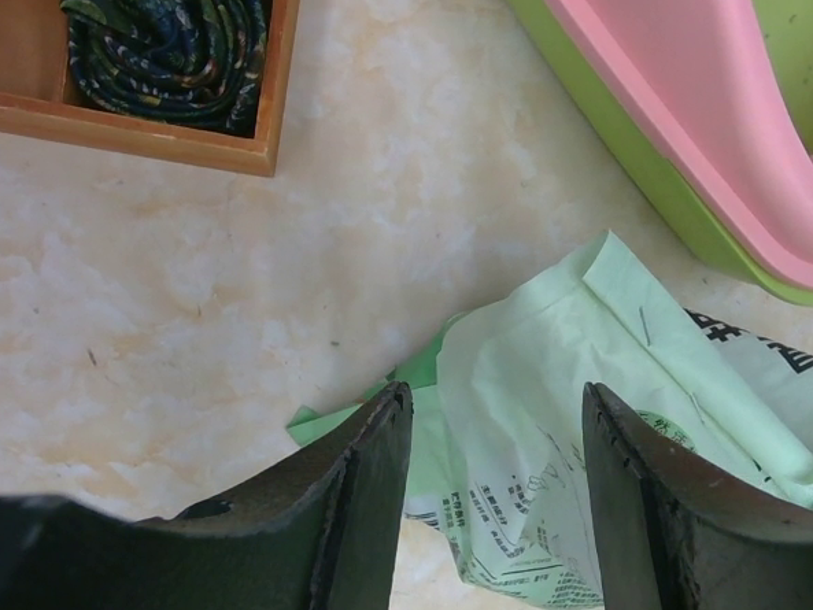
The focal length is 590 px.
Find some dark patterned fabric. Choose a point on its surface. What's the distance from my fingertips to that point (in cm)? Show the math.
Where the fingertips would meet: pixel (496, 399), depth ≈ 14.9 cm
Dark patterned fabric: pixel (165, 48), depth ≈ 25.6 cm
Forward = object depth − fingertip depth = 25.6 − 14.9 = 10.7 cm
Right of the fingertips ≈ -14.5 cm
Down from the fingertips ≈ -13.9 cm
Distance = √(forward² + right² + down²) = √(10.7² + (-14.5)² + (-13.9)²) = 22.8 cm
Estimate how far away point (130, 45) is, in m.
0.255
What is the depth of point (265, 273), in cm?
32.7
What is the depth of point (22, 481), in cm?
29.5
